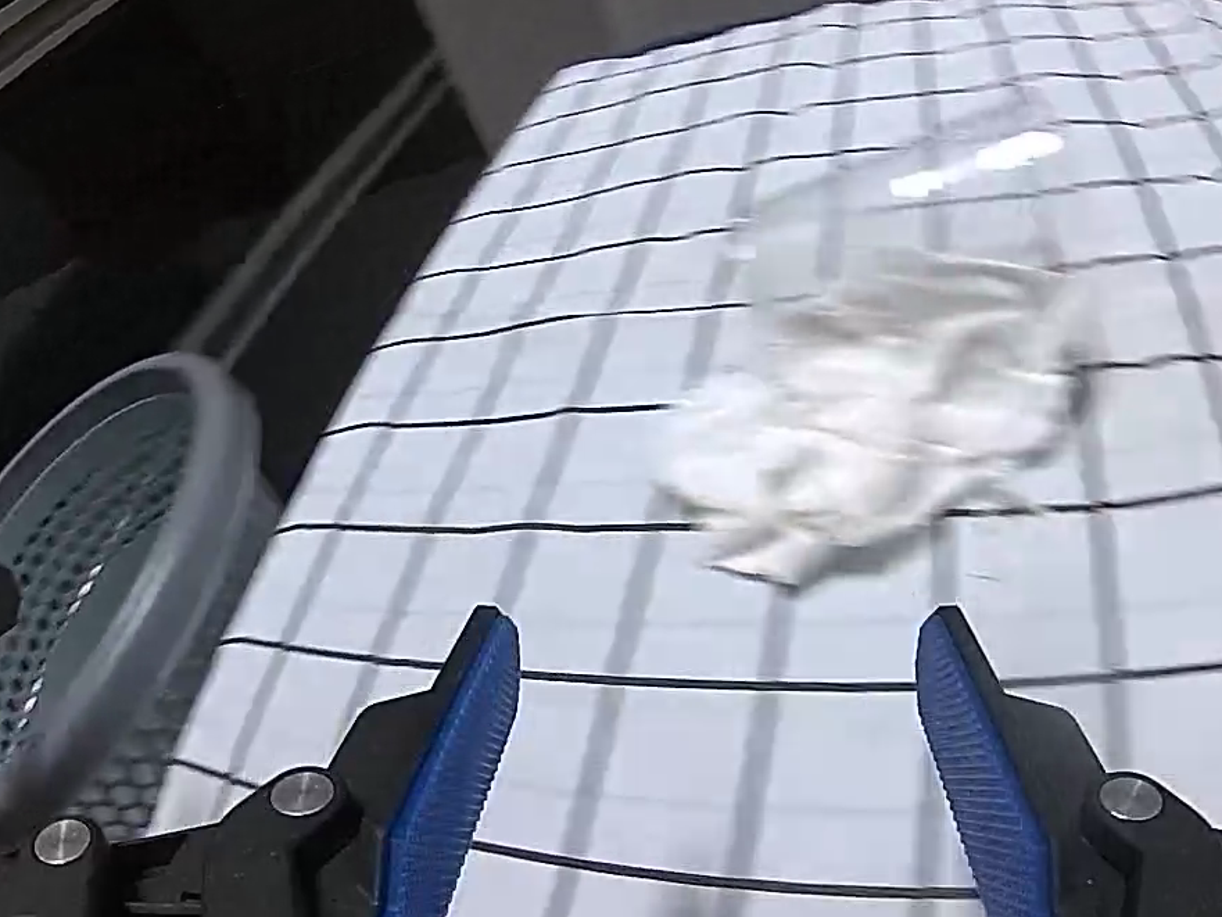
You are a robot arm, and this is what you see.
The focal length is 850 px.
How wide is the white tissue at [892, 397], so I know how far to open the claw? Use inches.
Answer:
Approx. 2.5 in
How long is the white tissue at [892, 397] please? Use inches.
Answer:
Approx. 4.7 in
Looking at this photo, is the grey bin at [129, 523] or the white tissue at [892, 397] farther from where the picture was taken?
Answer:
The grey bin
